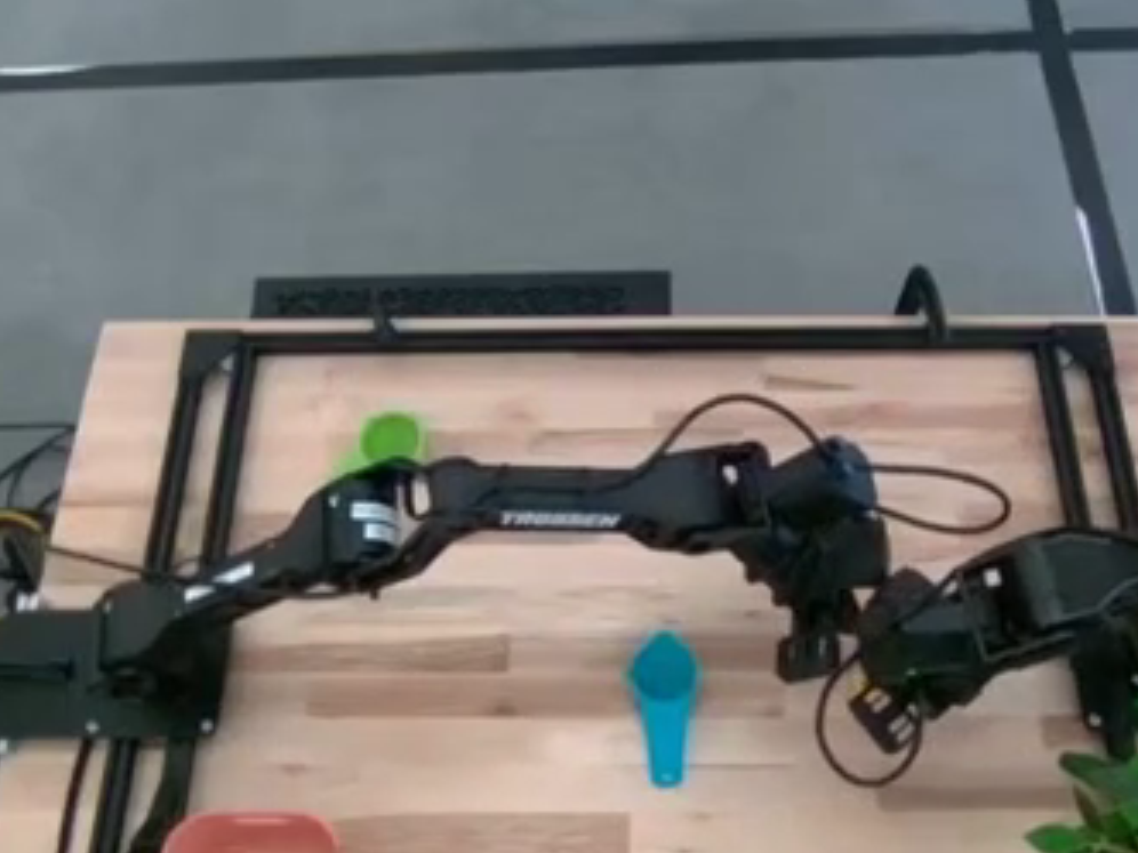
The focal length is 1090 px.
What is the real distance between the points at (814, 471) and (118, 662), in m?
0.583
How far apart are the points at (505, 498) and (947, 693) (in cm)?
39.9
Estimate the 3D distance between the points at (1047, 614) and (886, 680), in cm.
17.9
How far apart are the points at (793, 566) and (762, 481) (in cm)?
9.0
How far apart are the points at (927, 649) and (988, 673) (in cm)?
9.0
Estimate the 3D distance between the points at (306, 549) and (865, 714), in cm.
45.4
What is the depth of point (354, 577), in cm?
78.6
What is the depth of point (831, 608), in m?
0.925
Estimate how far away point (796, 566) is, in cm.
90.6
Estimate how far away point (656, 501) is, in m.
0.819
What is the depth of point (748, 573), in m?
0.931
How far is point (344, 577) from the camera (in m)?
0.792
